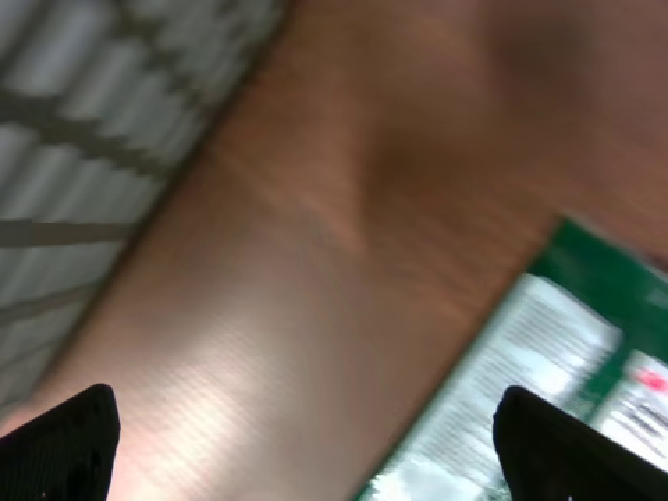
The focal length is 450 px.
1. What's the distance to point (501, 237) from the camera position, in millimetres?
About 268 mm.
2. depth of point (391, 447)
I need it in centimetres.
About 26.4 cm.
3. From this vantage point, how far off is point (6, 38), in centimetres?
About 10.2 cm.
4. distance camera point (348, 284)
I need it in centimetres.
About 26.8 cm.
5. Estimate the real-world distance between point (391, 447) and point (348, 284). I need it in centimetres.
About 9.8 cm.
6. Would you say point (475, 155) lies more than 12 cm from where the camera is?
Yes.
